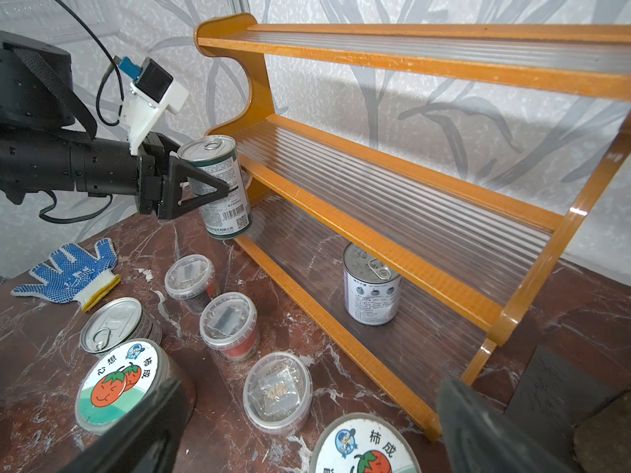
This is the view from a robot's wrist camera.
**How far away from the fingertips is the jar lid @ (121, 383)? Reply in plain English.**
The straight-line distance between the gripper tips and the jar lid @ (121, 383) is 27.3 centimetres.

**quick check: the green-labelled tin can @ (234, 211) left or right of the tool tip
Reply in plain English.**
Horizontally, the green-labelled tin can @ (234, 211) is offset from the gripper to the left.

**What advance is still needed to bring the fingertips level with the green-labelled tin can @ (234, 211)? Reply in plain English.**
For the fingertips to be even with the green-labelled tin can @ (234, 211), the arm must advance 29.8 centimetres.

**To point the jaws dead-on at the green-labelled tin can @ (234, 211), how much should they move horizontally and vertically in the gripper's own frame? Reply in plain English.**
In the end effector's frame, pointing the fingers straight at the green-labelled tin can @ (234, 211) calls for a shift of 11.4 centimetres left and 5.3 centimetres down.

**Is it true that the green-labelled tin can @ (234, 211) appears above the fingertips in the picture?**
Yes.

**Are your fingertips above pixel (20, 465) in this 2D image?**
Yes.

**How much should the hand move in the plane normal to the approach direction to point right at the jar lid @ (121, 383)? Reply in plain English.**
In the tool frame, pointing the fingers straight at the jar lid @ (121, 383) calls for a shift of 19.3 centimetres left and 15.5 centimetres down.

